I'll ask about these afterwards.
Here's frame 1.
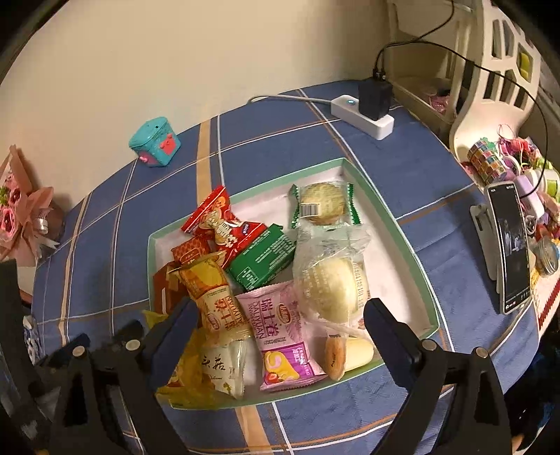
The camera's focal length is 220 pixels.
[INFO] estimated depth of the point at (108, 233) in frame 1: 33.7 cm
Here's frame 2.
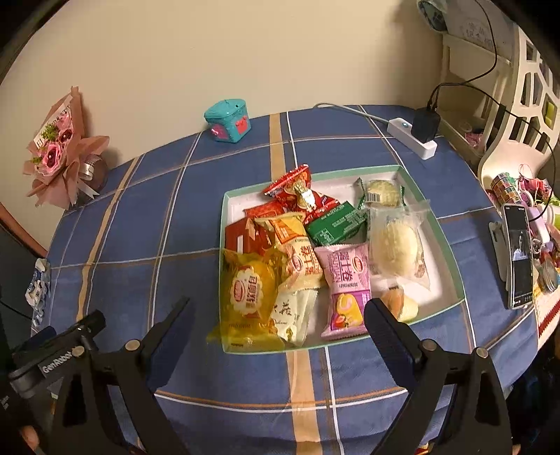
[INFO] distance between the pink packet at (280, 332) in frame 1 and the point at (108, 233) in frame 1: 39.8 cm
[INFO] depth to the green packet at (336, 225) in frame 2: 25.9 cm
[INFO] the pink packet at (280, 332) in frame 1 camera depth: 17.2 cm
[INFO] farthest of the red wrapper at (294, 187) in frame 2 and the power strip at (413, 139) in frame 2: The power strip
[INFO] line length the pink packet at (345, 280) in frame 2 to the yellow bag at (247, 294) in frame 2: 9.9 cm
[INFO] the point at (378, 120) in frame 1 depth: 28.1 cm
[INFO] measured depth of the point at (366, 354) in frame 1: 15.7 cm
